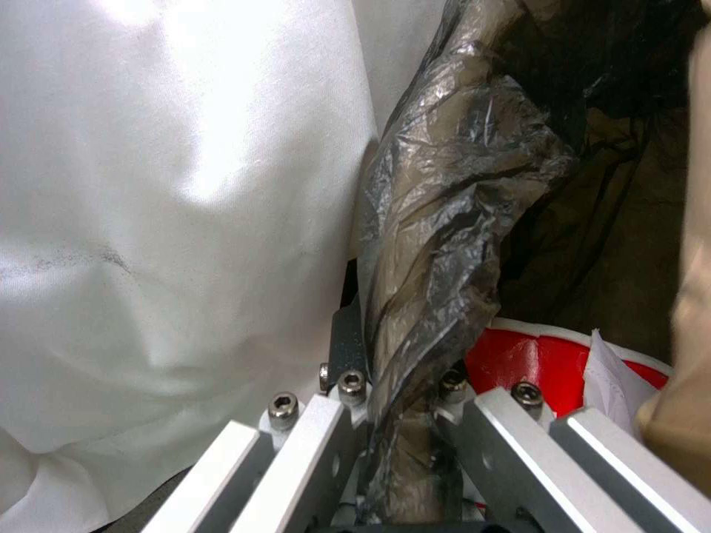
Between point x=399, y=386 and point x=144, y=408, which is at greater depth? Point x=144, y=408.
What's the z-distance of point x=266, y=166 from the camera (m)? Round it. 0.11 m.
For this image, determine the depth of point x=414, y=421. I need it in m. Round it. 0.10 m.
